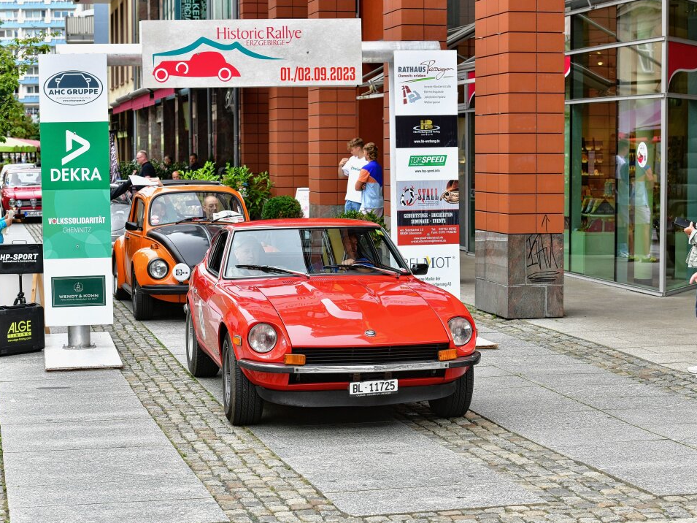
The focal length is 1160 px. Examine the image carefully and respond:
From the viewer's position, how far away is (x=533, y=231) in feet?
44.0

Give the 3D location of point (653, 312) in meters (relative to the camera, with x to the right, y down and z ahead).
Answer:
(3.67, 0.62, 13.92)

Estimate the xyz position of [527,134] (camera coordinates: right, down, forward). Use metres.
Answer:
(2.07, -1.46, 13.35)

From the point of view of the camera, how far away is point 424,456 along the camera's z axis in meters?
7.30

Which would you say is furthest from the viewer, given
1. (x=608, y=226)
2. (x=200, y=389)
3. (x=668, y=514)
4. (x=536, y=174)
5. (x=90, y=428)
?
(x=608, y=226)

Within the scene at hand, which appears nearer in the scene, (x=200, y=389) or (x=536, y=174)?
(x=200, y=389)

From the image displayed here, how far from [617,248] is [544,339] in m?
4.64

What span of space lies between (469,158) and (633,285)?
6.04 metres

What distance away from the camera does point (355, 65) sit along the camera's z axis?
39.0 ft

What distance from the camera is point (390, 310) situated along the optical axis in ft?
26.5

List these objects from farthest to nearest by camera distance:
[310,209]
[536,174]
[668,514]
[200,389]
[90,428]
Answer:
[310,209] → [536,174] → [200,389] → [90,428] → [668,514]

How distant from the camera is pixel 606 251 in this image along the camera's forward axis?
16687mm

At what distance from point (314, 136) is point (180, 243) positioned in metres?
9.38

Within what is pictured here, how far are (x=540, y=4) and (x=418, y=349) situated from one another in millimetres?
6733

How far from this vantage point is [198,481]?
669 centimetres

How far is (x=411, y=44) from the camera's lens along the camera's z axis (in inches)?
492

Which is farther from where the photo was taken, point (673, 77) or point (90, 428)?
point (673, 77)

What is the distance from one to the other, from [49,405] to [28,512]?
298 centimetres

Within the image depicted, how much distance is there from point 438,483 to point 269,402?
1.98 metres

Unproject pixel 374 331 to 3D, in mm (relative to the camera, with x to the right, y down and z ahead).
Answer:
(172, 474, 7775)

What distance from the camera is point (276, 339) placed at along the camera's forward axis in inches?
305

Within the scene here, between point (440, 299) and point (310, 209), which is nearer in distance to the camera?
point (440, 299)

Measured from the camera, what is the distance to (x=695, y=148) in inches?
617
